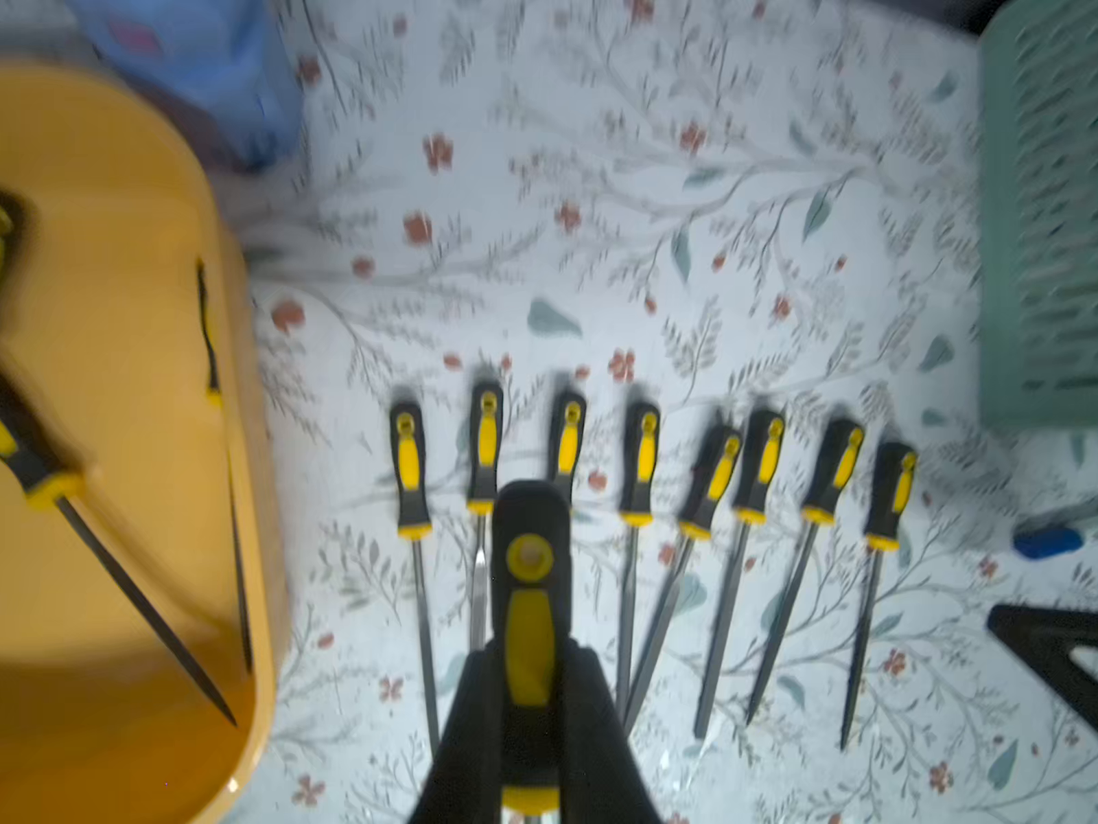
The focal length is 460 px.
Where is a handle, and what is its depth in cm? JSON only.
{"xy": [642, 416], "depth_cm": 23.8}
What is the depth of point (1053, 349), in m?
0.267
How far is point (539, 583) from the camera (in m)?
0.085
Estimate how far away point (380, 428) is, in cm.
22.6
